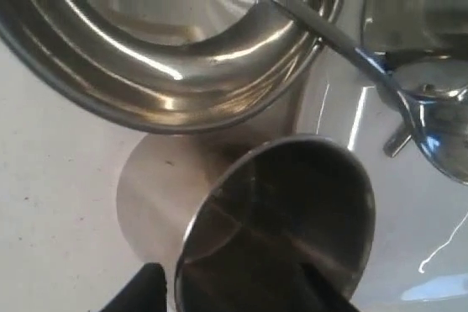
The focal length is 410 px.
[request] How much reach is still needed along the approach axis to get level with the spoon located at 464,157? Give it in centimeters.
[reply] 5.2 cm
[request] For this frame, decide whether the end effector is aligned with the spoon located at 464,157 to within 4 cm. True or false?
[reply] false
